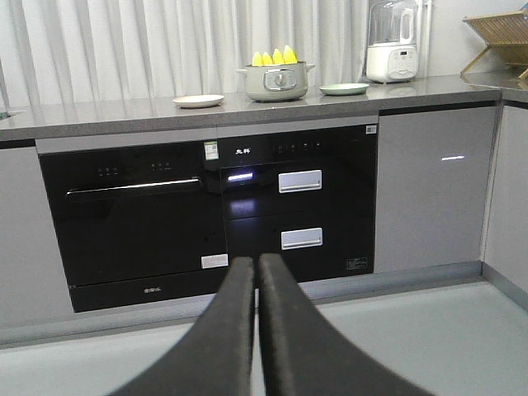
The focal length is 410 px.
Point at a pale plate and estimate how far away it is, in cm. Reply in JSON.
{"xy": [351, 88], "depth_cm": 155.3}
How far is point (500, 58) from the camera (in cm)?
205.0
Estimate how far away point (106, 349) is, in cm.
153.7
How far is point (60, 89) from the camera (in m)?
1.904
